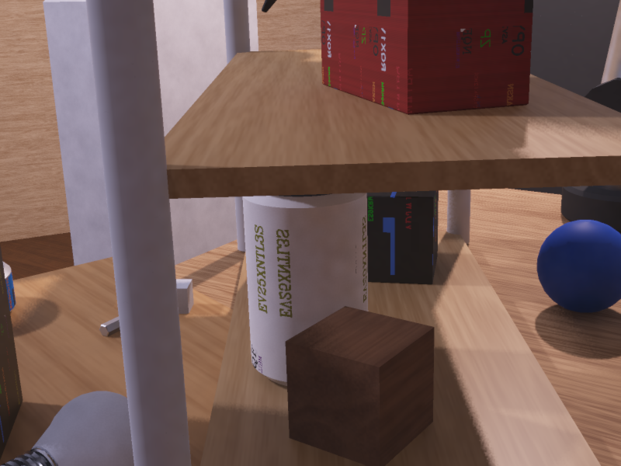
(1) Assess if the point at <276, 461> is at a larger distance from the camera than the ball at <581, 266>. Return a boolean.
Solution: false
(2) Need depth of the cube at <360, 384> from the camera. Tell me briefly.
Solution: Roughly 15.5 inches from the viewpoint.
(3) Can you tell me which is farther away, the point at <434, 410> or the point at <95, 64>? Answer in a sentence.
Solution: The point at <434, 410> is more distant.
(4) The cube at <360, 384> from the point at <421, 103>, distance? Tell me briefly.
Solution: Somewhere around 5.2 inches.
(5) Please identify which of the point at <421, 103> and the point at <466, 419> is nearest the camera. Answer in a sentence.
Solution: The point at <421, 103> is the nearer one.
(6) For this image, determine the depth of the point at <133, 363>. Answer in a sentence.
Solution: Its depth is about 11.4 inches.
